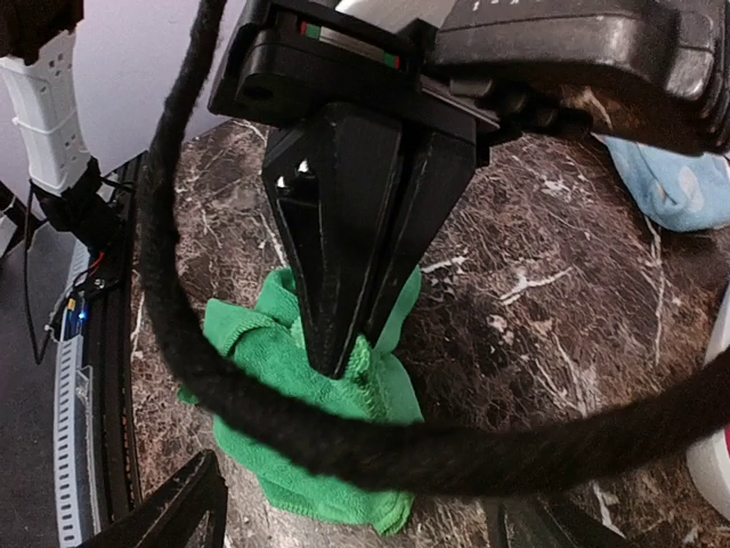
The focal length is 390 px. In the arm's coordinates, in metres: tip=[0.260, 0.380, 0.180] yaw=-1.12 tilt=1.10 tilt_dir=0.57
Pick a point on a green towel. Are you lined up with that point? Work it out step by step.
Green towel: pixel (262, 339)
Spot straight below the gripper: (415, 502)
Offset right in the picture ≈ -0.090 m
Offset up in the picture ≈ 0.104 m
Picture right, in the arm's axes = (cos(yaw), sin(yaw)) = (cos(-1.12), sin(-1.12)) = (0.436, -0.900)
Picture up, in the arm's axes = (-sin(yaw), cos(yaw)) = (0.900, 0.436)
Move = offset right * picture right + offset up * picture up = -0.090 * (0.436, -0.900) + 0.104 * (0.900, 0.436) = (0.054, 0.126) m
Target = tip + move = (0.260, 0.380) + (0.054, 0.126) = (0.314, 0.506) m
Distance to move = sqrt(0.054^2 + 0.126^2) = 0.137 m
Lined up (within 0.02 m)? 0.137 >= 0.02, so no
